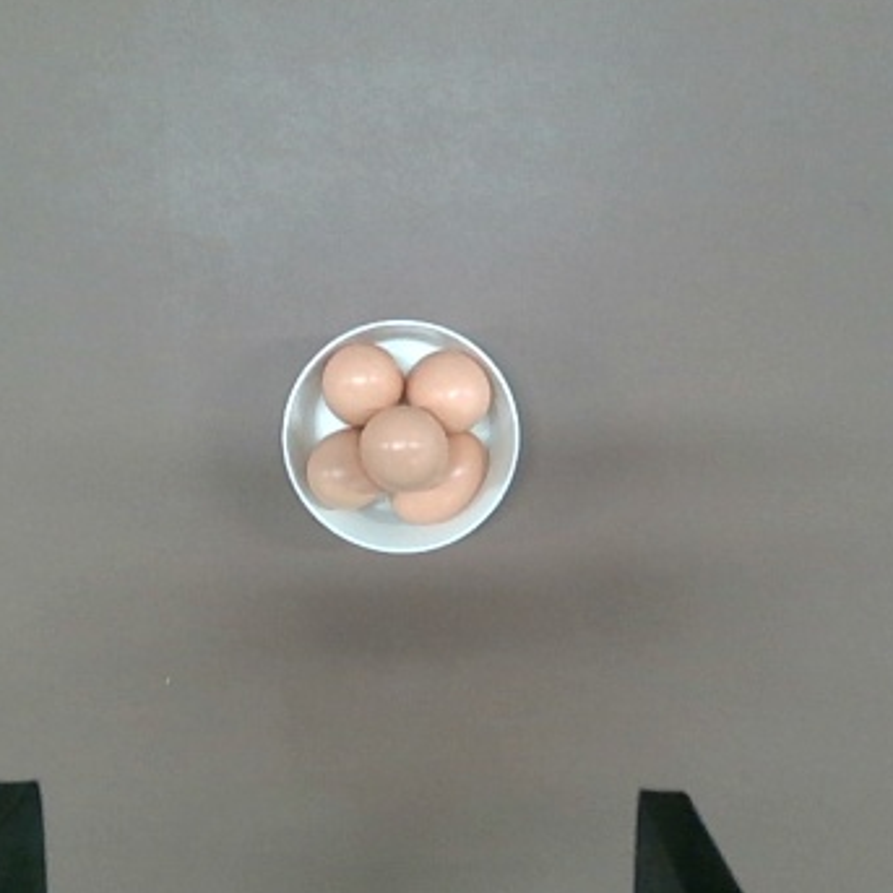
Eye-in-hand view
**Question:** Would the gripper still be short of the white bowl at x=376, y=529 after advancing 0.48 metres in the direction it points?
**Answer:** No.

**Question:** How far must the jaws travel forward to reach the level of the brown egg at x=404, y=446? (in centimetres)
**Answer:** 32.7 centimetres.

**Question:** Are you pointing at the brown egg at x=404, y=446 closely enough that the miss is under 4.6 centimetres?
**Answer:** Yes.

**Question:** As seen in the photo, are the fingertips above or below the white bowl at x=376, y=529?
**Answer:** Below.

